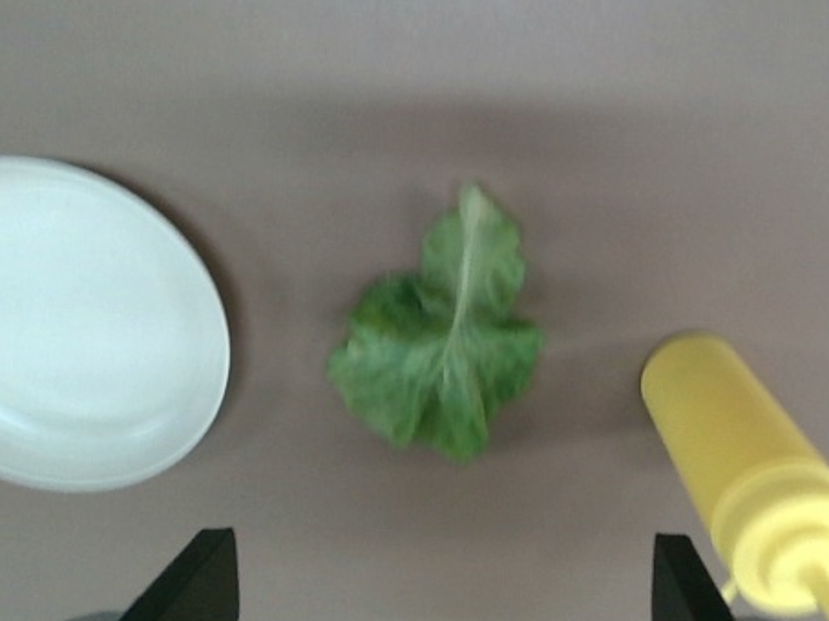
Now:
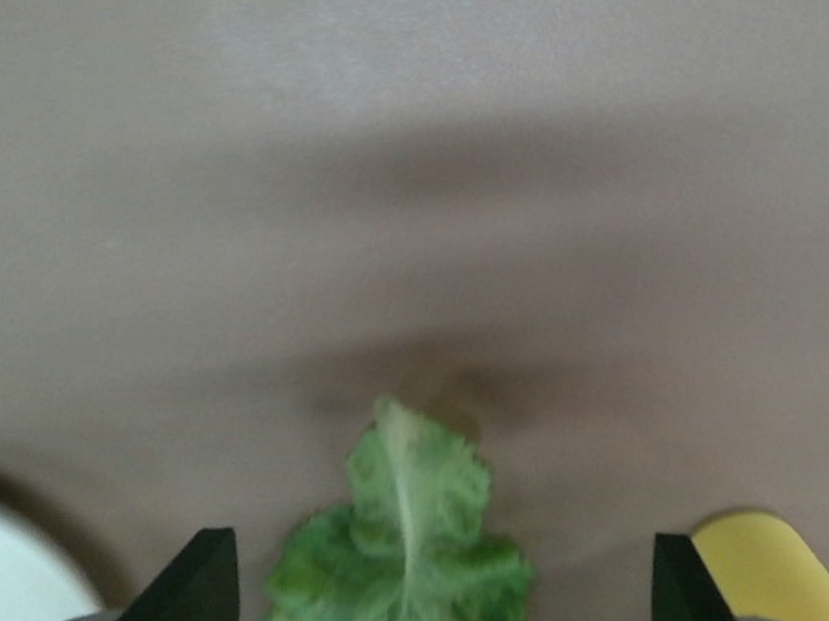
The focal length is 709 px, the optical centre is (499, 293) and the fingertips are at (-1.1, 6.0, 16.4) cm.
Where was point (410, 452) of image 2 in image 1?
[478, 229]
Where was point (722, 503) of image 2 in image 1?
[689, 324]
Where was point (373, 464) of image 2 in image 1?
[443, 241]
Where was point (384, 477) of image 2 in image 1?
[451, 250]
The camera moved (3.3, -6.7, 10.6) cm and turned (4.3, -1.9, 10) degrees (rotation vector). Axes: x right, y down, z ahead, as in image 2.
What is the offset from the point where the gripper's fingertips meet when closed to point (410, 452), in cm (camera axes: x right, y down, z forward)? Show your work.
In image 1: (478, 229)
Lens distortion: small
Corrected for the turn = (478, 229) rotated by (-4.3, 1.9, -10) degrees = (495, 285)
Parallax in y = 285 − 452 = -167 px
Pixels from centre = 285 − 293 = -8 px
Depth = (focal length × move down − pixels from centre × move ahead) ÷ parallax = (709 × (-6.7) − (-8) × 10.6) ÷ (-167) = (-4750.3 − (-84.8)) ÷ (-167) = -4665.5 ÷ (-167) = 27.9 cm
Right of the camera = (x − centre x) × depth ÷ focal length = (410 − 499) × 27.9 ÷ 709 = -3.5 cm
Down from the camera = (y − centre y) × depth ÷ focal length = (452 − 293) × 27.9 ÷ 709 = 6.3 cm
Offset = (right, down, depth) − fingertips = (-3.5, 6.3, 27.9) − (-1.1, 6.0, 16.4) = (-2.4, 0.3, 11.5) cm
Would closing now pinch that exact spot? no
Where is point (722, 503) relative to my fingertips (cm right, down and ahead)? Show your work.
In image 1: (689, 324)
Lens distortion: small
Corrected for the turn = (689, 324) rotated by (-4.3, 1.9, -10) degrees = (722, 342)
Parallax in y = 342 − 503 = -161 px
Pixels from centre = 342 − 293 = 49 px
Depth = (focal length × move down − pixels from centre × move ahead) ÷ parallax = (709 × (-6.7) − 49 × 10.6) ÷ (-161) = (-4750.3 − 519.4) ÷ (-161) = -5269.7 ÷ (-161) = 32.7 cm
Right of the camera = (x − centre x) × depth ÷ focal length = (722 − 499) × 32.7 ÷ 709 = 10.3 cm
Down from the camera = (y − centre y) × depth ÷ focal length = (503 − 293) × 32.7 ÷ 709 = 9.7 cm
Offset = (right, down, depth) − fingertips = (10.3, 9.7, 32.7) − (-1.1, 6.0, 16.4) = (11.4, 3.7, 16.3) cm
Would closing now pinch that exact spot? no
